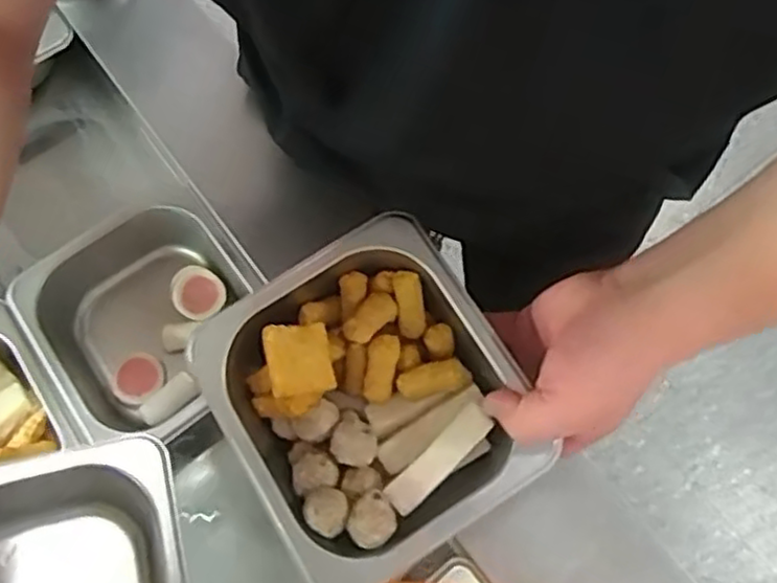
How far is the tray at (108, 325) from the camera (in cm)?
57.8
